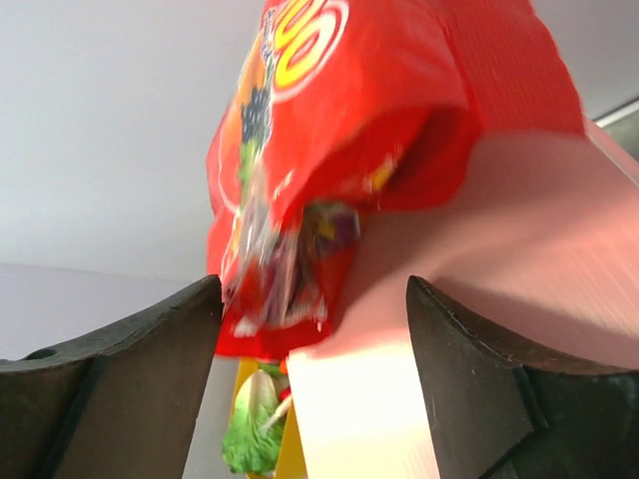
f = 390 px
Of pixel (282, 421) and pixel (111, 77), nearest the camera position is pixel (111, 77).
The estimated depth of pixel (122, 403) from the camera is 7.9cm.
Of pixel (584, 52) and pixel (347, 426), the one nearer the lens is pixel (347, 426).
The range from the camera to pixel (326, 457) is 18.2cm.
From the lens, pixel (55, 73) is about 36.3cm away.
